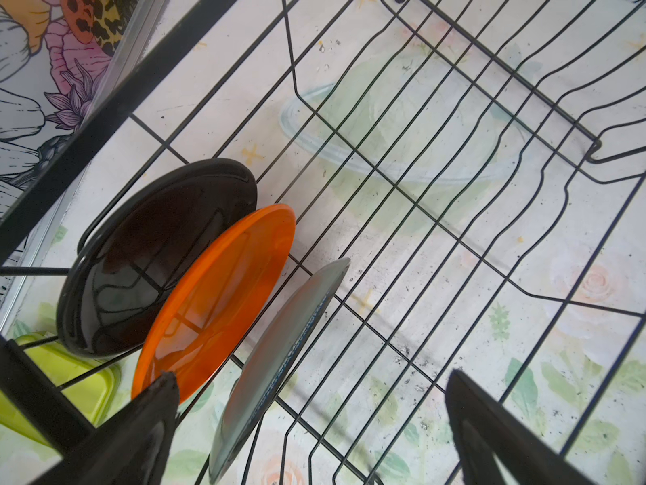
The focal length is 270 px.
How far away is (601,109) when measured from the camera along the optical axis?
0.999ft

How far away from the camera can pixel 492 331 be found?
284 mm

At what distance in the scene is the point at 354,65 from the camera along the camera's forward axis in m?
0.29

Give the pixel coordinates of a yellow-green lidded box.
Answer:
(61, 378)

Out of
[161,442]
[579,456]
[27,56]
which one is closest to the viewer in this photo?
[161,442]

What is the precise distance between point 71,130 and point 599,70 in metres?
0.61

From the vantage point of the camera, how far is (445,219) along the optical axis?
0.936 ft

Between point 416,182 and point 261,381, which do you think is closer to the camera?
point 261,381

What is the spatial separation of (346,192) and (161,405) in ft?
0.77

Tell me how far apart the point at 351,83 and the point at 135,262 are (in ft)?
0.86

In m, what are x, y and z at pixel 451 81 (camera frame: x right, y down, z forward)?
(0.140, -0.165, 0.296)

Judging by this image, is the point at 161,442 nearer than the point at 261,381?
Yes

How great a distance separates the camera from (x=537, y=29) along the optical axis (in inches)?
12.23

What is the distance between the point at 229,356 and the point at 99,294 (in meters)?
0.13

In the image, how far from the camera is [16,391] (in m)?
0.12

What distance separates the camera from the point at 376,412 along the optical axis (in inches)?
10.56

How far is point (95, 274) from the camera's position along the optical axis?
13.4 centimetres

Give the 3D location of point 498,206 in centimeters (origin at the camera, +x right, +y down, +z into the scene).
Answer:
(18.2, -3.6, 28.9)
